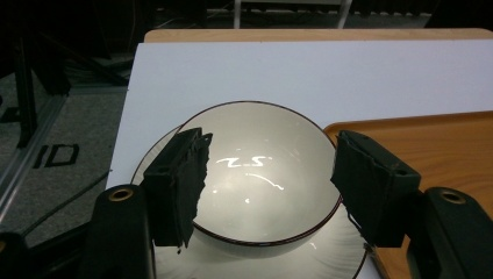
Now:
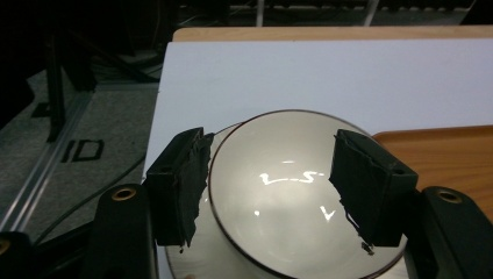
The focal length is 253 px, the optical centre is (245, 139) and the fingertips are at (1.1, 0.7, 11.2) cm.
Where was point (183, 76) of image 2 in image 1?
[152, 75]
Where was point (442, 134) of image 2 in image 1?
[392, 123]
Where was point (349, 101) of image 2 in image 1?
[310, 96]
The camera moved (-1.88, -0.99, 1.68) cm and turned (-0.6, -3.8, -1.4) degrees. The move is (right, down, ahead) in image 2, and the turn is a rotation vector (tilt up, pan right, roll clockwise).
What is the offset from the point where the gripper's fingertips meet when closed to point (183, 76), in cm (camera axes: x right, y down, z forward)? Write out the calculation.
In image 1: (152, 75)
Lens distortion: small
With the camera's turn undone = (152, 75) rotated by (0.6, 3.8, 1.4) degrees = (172, 72)
Shift in x = 172 - 183 = -11 px
Pixels from centre = 172 - 245 = -73 px
Depth = (focal length * move right - pixels from centre * move ahead) / shift = (253 * (-1.88) - (-73) * 1.68) / (-11) = (-475.64 - (-122.64)) / (-11) = -353 / (-11) = 32.1 cm
Right of the camera = (x - centre x) * depth / focal length = (183 - 245) * 32.1 / 253 = -7.9 cm
Down from the camera = (y - centre y) * depth / focal length = (76 - 139) * 32.1 / 253 = -8.0 cm
Offset = (right, down, depth) - fingertips = (-7.9, -8.0, 32.1) - (1.1, 0.7, 11.2) = (-9.0, -8.7, 20.9) cm
Is that point where the fingertips would close? no
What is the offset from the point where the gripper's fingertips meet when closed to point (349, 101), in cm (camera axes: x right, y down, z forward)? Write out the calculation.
In image 1: (310, 96)
Lens distortion: small
With the camera's turn undone = (310, 96) rotated by (0.6, 3.8, 1.4) degrees = (329, 94)
Shift in x = 329 - 349 = -20 px
Pixels from centre = 329 - 245 = 84 px
Depth = (focal length * move right - pixels from centre * move ahead) / shift = (253 * (-1.88) - 84 * 1.68) / (-20) = (-475.64 - 141.12) / (-20) = -616.76 / (-20) = 30.8 cm
Right of the camera = (x - centre x) * depth / focal length = (349 - 245) * 30.8 / 253 = 12.7 cm
Down from the camera = (y - centre y) * depth / focal length = (101 - 139) * 30.8 / 253 = -4.6 cm
Offset = (right, down, depth) - fingertips = (12.7, -4.6, 30.8) - (1.1, 0.7, 11.2) = (11.6, -5.3, 19.6) cm
Is that point where the fingertips would close? no
